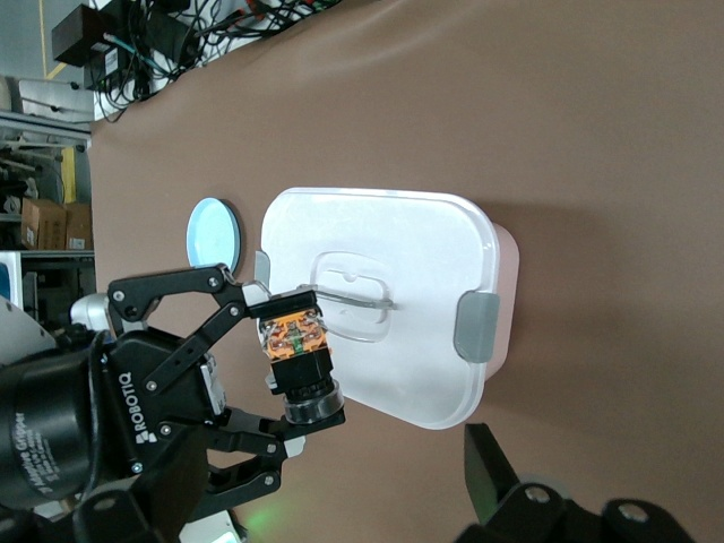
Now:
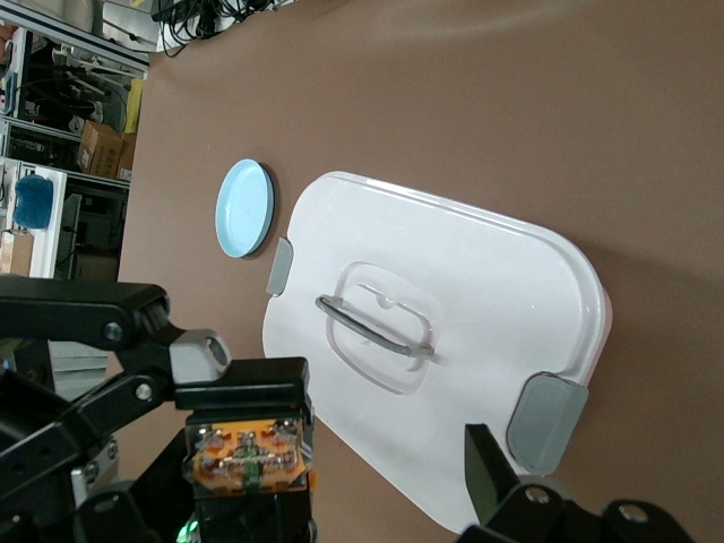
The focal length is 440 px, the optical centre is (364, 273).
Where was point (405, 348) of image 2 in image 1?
[371, 303]
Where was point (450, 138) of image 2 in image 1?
[375, 145]
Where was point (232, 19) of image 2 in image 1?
[166, 80]
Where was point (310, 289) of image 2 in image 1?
[290, 284]
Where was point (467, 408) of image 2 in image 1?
[425, 334]
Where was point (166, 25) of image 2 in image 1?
[103, 94]
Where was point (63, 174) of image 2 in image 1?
[17, 255]
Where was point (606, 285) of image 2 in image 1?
[511, 230]
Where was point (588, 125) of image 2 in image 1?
[472, 115]
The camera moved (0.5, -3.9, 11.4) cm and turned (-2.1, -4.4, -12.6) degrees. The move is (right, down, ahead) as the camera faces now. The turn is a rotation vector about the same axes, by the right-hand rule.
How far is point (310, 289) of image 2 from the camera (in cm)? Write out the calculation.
Same point in image 1: (290, 284)
Lens distortion: small
With the camera's turn undone = (290, 284) rotated by (2.1, 4.4, 12.6) degrees = (325, 255)
Disparity in y = 255 − 289 = -34 px
Pixels from centre = 255 − 273 = -18 px
Depth = (focal length × move down − pixels from centre × move ahead) / disparity = (440 × (-3.9) − (-18) × 11.4) / (-34) = (-1716 − (-205.2)) / (-34) = -1510.8 / (-34) = 44.4 cm
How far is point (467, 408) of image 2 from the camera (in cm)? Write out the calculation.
Same point in image 1: (425, 334)
Lens distortion: small
With the camera's turn undone = (425, 334) rotated by (2.1, 4.4, 12.6) degrees = (446, 334)
Disparity in y = 334 − 408 = -74 px
Pixels from centre = 334 − 273 = 61 px
Depth = (focal length × move down − pixels from centre × move ahead) / disparity = (440 × (-3.9) − 61 × 11.4) / (-74) = (-1716 − 695.4) / (-74) = -2411.4 / (-74) = 32.6 cm
